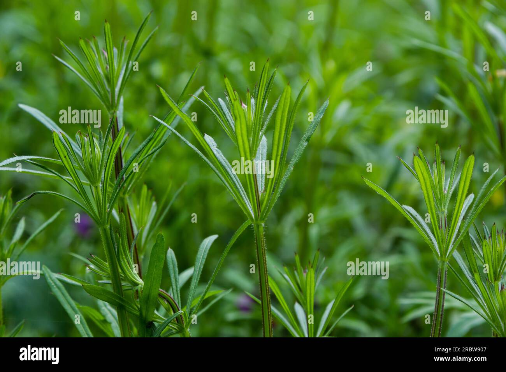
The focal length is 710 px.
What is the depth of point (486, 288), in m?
0.287
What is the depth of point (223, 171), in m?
0.275
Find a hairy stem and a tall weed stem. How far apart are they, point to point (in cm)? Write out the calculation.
Hairy stem: at (125, 203), depth ≈ 30.3 cm
Tall weed stem: at (263, 279), depth ≈ 27.6 cm
Difference across the image ≈ 6.5 cm
Depth difference = 30.3 - 27.6 = 2.7 cm
Total distance = √(difference across the image² + depth difference²) = √(6.5² + 2.7²) = 7.0 cm
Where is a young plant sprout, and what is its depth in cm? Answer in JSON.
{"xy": [253, 153], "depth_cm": 27.8}
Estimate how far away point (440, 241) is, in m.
0.283
